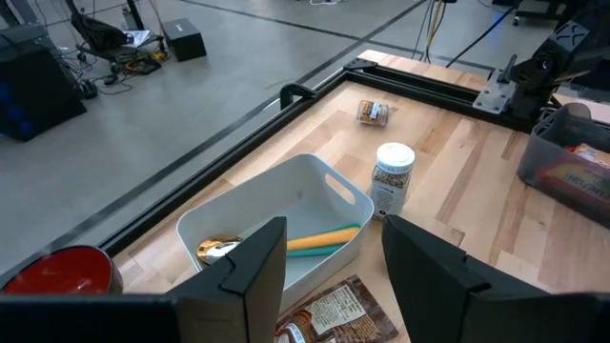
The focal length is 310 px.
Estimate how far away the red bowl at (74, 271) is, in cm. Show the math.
Actual span ≈ 10.1 cm
Edges: (21, 270), (116, 269)
Span in the image = sqrt((116 - 21)^2 + (270 - 269)^2) = 95 px
Distance = focal length * actual span / span in the image = 310 * 10.1 / 95 = 33.0 cm
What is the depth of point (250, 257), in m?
0.074
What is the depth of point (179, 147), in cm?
196.3
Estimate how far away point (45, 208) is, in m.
1.632
